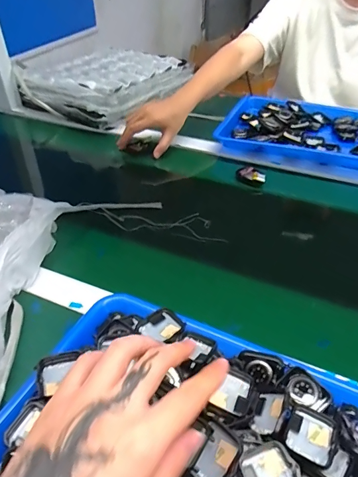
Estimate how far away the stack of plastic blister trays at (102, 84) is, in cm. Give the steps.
Endpoints: (21, 100), (192, 74)
Physical span ≈ 43.7 cm
Span in pixels = √((192 - 21)² + (100 - 74)²) = 173 px
Focal length ≈ 380 px
Distance = focal length × physical span / span in pixels = 380 × 43.7 / 173 = 96.0 cm
